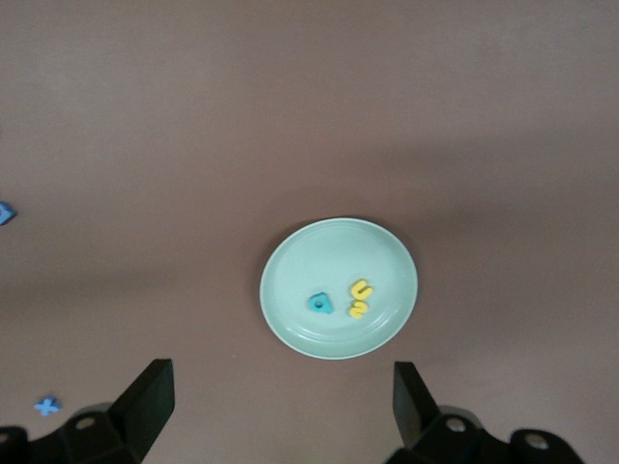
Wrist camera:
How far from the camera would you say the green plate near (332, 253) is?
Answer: 18.6 in
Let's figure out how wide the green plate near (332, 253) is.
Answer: 7.8 in
